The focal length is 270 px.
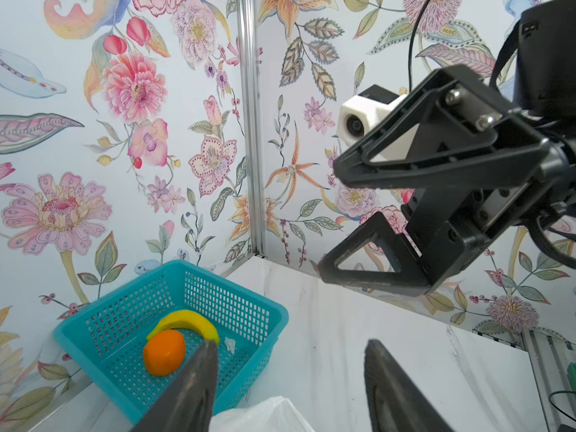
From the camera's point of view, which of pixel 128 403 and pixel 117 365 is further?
pixel 117 365

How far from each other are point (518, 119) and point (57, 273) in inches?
25.35

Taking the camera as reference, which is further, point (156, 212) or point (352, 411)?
point (156, 212)

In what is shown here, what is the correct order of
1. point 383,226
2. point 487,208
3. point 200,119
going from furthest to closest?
point 200,119 → point 383,226 → point 487,208

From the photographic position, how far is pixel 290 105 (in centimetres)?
72.5

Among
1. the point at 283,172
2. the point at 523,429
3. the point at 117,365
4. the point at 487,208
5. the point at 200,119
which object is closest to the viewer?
the point at 487,208

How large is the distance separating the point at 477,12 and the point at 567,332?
632 millimetres

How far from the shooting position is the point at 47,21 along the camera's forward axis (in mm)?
399

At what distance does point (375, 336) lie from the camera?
58.7 cm

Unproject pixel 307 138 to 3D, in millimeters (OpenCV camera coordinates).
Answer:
(53, -201, 730)

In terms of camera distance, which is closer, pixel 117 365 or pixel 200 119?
pixel 117 365

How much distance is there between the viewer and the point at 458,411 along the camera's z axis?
0.451m

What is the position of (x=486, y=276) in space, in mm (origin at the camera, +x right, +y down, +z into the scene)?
(452, 128, 607)

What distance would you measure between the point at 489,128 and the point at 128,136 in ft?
1.957

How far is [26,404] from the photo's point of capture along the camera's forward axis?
1.552 feet

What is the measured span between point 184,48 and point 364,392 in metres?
0.750

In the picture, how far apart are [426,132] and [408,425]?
13.3 cm

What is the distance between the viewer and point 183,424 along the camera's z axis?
0.229 feet

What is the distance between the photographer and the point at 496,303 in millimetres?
614

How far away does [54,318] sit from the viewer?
0.492 metres

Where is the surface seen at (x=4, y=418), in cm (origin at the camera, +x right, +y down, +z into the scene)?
(-46.0, 30.6, 45.1)

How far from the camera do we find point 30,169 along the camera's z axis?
421 millimetres

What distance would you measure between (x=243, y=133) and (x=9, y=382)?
0.676m
